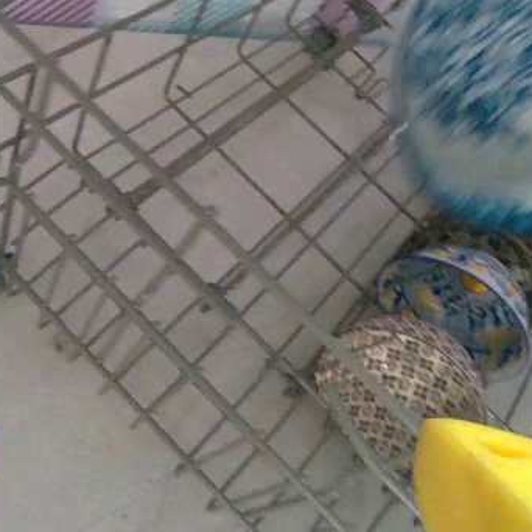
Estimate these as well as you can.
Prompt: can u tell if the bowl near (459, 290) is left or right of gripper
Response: right

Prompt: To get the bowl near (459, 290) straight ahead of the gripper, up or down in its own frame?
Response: down

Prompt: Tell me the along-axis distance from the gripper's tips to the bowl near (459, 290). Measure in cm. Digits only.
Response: 29.8

